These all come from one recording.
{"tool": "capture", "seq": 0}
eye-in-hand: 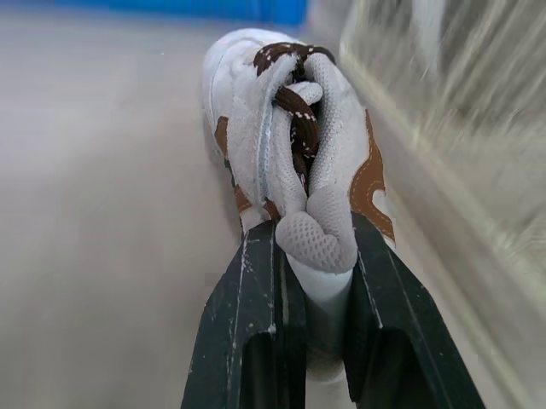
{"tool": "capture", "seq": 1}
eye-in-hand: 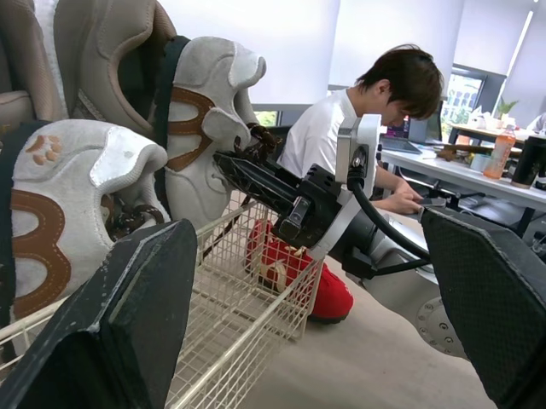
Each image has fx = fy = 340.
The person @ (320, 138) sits 94.1 cm from the camera.
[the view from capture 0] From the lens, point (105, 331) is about 9.4 cm away.
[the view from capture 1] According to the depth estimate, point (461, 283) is 8.0 cm from the camera.
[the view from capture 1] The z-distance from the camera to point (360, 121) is 23.3 cm.
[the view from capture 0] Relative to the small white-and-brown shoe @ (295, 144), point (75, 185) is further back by 4.2 cm.
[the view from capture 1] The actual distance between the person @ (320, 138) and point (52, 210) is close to 83.9 cm.
